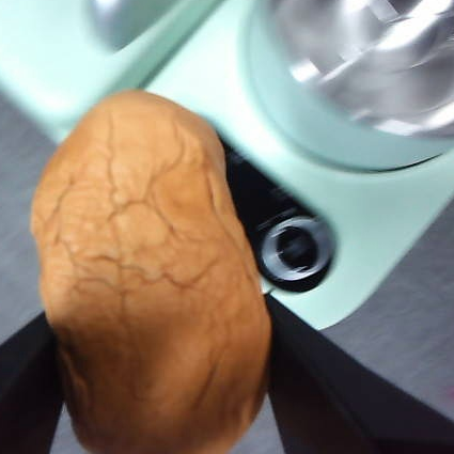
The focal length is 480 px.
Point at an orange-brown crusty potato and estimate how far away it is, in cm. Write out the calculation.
Pixel: (157, 314)
Edge pixels: (44, 301), (251, 254)
Apparent size = sqrt((251 - 44)^2 + (301 - 254)^2) = 212 px
Actual size ≈ 4.6 cm
Depth = focal length * actual size / apparent size = 480 * 4.6 / 212 = 10.4 cm
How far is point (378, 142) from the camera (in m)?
0.23
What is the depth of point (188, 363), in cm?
9.4
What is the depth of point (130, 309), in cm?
9.4
